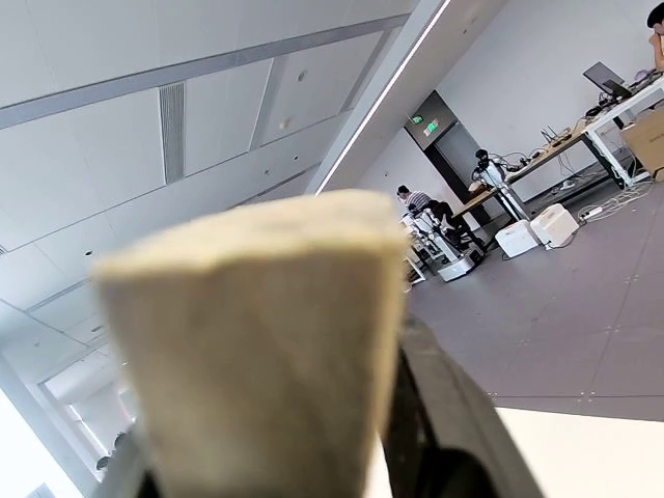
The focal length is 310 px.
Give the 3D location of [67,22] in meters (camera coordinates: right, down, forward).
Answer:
(-1.139, -1.101, 1.339)

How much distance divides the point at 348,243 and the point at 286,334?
0.020 m

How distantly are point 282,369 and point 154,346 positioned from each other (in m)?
0.023

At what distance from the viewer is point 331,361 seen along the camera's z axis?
2.35 inches

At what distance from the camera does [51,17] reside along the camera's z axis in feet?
4.206

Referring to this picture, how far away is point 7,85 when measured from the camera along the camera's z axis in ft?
4.475

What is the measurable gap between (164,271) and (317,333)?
29 mm

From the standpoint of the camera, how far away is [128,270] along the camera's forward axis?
5.5cm

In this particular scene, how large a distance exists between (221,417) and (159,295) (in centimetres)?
2.4

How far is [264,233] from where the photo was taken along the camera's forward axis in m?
0.067

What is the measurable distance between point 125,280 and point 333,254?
3.6 centimetres

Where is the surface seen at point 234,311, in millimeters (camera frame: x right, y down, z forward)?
(-17, 7, 56)

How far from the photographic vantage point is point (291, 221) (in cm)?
8.1

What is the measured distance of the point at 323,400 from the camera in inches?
2.40

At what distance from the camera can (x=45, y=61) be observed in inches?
54.98

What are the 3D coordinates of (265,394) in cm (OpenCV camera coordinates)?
(-1.2, 2.4, 6.1)

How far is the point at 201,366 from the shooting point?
0.057m
